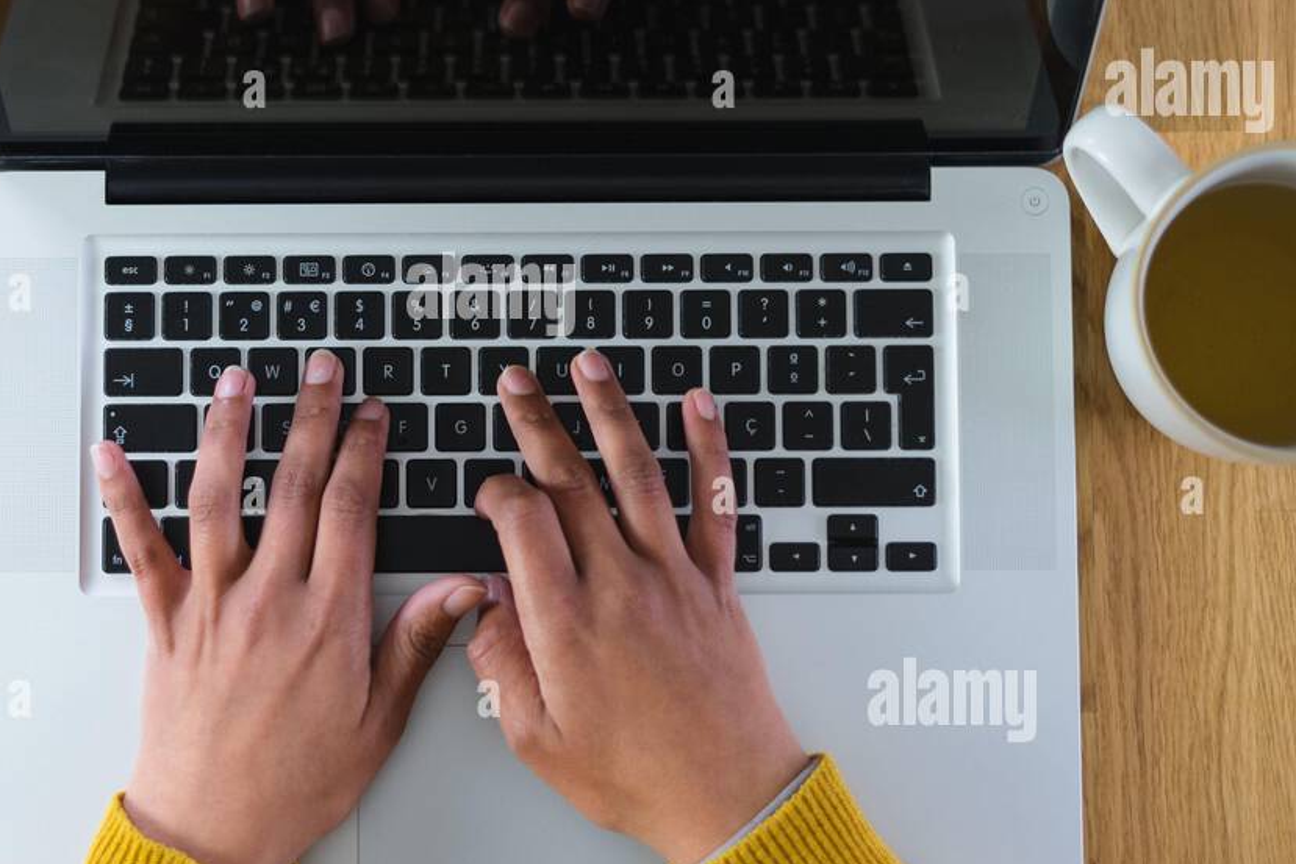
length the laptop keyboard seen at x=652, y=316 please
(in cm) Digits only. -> 27.8
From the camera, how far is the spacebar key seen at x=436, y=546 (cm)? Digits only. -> 54.7
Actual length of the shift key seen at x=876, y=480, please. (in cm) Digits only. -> 3.9
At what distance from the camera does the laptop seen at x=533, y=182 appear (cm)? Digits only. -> 55.1
